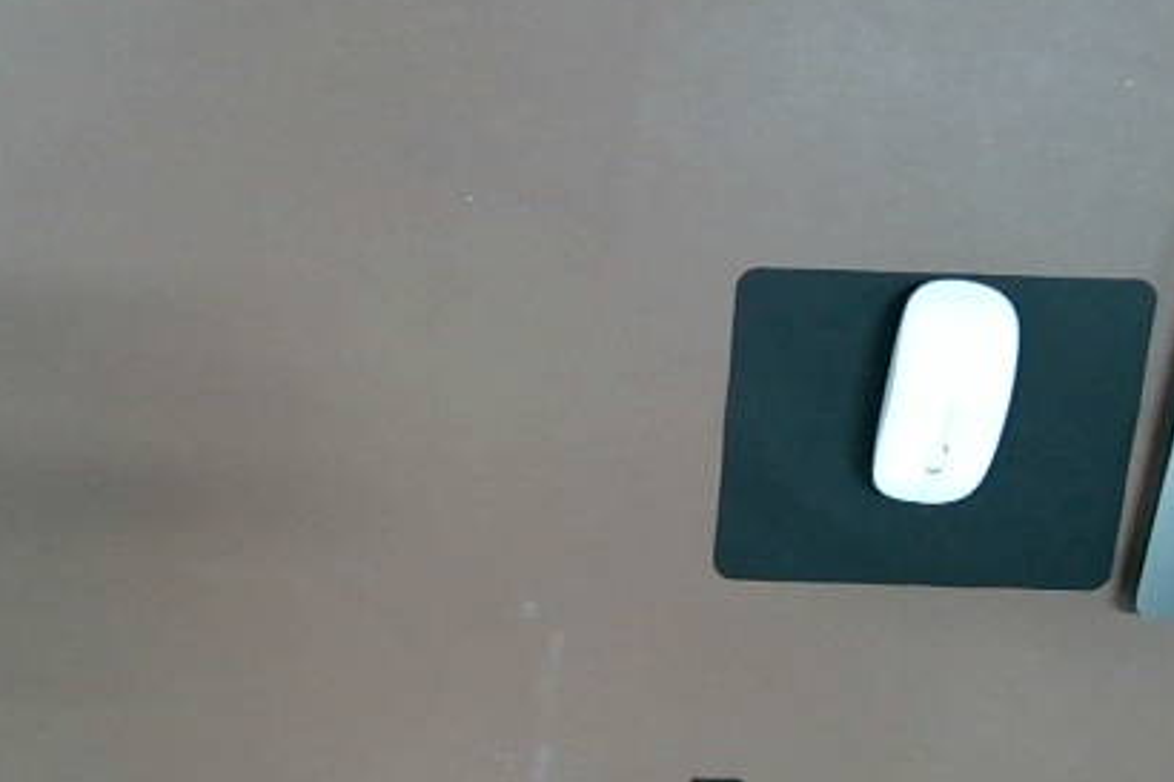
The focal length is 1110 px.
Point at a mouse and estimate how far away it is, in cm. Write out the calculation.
Location: (943, 391)
Edge pixels: (926, 502), (969, 283)
Size in the image = √((969 - 926)² + (502 - 283)²) = 223 px
Real size ≈ 11.0 cm
Depth = focal length · real size / size in the image = 1110 · 11.0 / 223 = 54.8 cm
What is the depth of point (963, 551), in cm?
57.0
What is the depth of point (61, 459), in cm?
56.9
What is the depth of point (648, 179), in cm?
53.3
